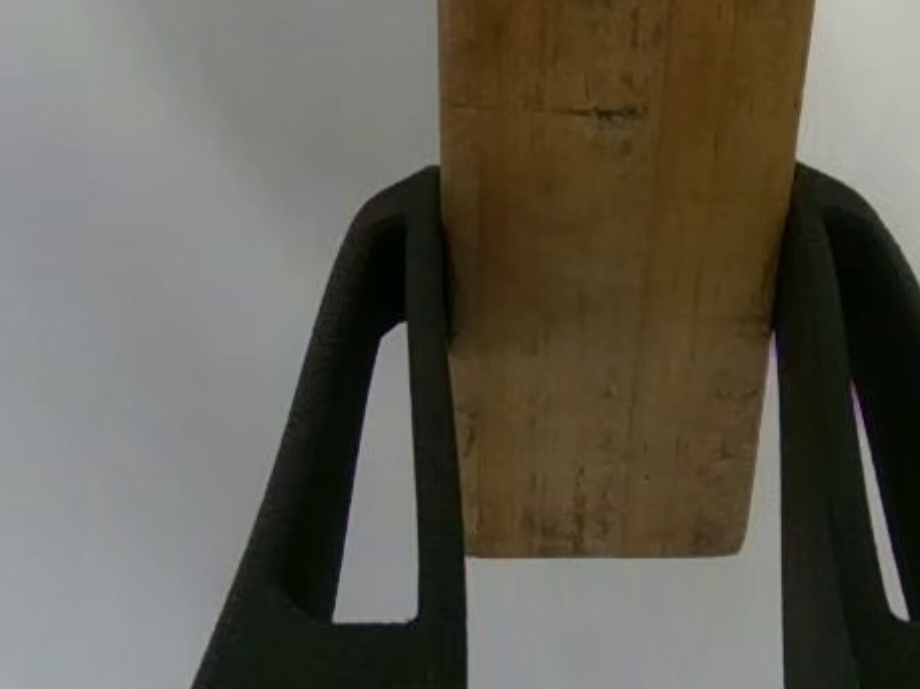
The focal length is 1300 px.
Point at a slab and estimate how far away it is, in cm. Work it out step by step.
Pixel: (623, 143)
Opposite edges: (446, 239), (780, 239)
Apparent size = 780 - 446 = 334 px
True size ≈ 3.3 cm
Distance from the camera = focal length × true size / apparent size = 1300 × 3.3 / 334 = 12.8 cm
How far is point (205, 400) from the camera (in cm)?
23.6
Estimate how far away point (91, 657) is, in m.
0.25
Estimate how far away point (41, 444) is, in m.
0.24
